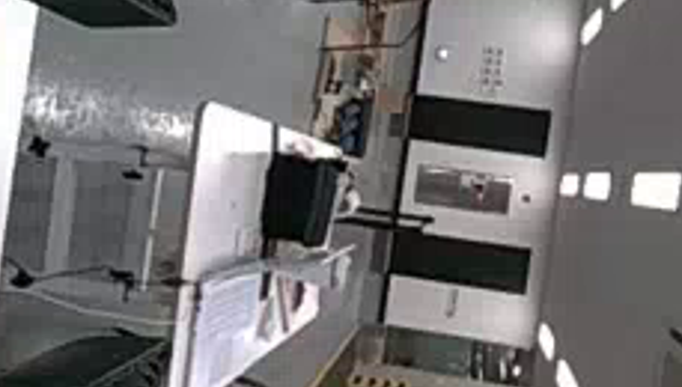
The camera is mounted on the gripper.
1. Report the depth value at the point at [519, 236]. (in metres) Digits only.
8.689
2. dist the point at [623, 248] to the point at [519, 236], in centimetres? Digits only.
324.4
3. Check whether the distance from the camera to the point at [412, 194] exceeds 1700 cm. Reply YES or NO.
NO
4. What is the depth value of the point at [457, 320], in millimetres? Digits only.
8823
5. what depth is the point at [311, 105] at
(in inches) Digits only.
177.4
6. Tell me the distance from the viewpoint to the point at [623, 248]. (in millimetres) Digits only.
5446
